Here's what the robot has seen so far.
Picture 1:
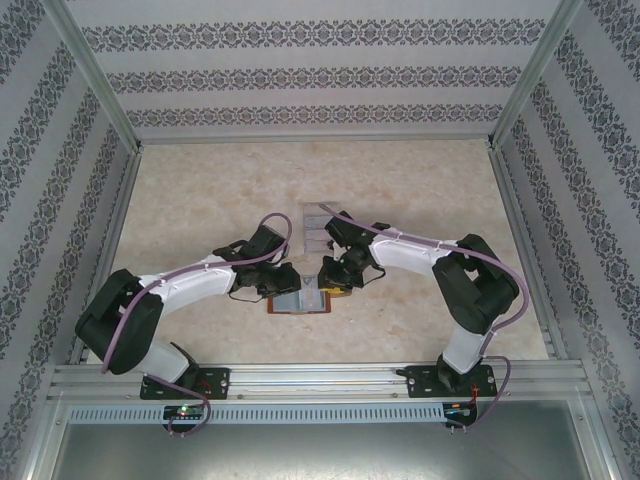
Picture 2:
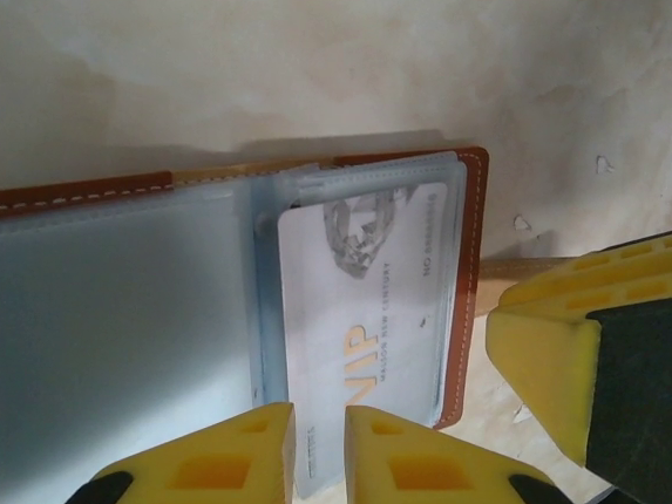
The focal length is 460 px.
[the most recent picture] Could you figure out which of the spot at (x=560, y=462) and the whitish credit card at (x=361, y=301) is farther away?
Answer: spot at (x=560, y=462)
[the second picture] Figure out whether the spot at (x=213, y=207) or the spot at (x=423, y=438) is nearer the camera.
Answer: spot at (x=423, y=438)
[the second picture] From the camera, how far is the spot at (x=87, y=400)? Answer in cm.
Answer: 9.5
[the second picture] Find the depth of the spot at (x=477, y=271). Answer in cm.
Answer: 16.4
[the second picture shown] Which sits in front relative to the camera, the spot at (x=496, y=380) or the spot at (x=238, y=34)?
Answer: spot at (x=238, y=34)
